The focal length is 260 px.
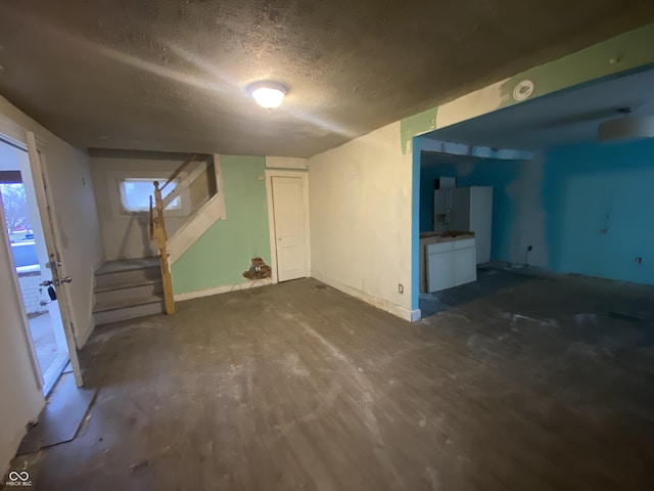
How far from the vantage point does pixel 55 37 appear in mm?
1353

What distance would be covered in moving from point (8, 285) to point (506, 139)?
6.03m

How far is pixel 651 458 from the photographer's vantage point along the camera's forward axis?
1.42 meters

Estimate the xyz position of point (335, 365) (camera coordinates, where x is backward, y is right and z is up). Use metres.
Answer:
(-2.40, 0.08, -1.10)

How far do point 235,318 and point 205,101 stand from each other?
2551 millimetres

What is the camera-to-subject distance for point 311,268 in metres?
5.43

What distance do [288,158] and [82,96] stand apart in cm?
313

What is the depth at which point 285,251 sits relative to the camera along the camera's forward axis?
515 cm

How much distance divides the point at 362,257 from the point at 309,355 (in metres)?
1.77

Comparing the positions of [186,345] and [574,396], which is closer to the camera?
[574,396]

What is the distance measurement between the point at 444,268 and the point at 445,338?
176 centimetres

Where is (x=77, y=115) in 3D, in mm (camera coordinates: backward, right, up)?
(-2438, -2320, 1210)

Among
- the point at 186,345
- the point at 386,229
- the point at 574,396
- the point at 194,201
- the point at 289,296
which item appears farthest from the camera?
the point at 194,201

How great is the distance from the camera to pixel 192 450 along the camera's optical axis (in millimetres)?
1599

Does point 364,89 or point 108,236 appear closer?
point 364,89

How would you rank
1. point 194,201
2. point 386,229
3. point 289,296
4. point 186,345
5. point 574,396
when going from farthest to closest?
point 194,201
point 289,296
point 386,229
point 186,345
point 574,396

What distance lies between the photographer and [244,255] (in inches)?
188

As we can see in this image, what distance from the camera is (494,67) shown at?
1.83 metres

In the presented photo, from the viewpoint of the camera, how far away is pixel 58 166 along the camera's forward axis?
2.99 metres

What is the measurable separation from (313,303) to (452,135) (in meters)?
3.26

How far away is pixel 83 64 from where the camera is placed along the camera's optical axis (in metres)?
1.62

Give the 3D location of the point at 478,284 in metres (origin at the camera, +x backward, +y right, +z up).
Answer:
(-4.49, 2.59, -0.67)

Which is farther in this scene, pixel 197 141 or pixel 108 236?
pixel 108 236
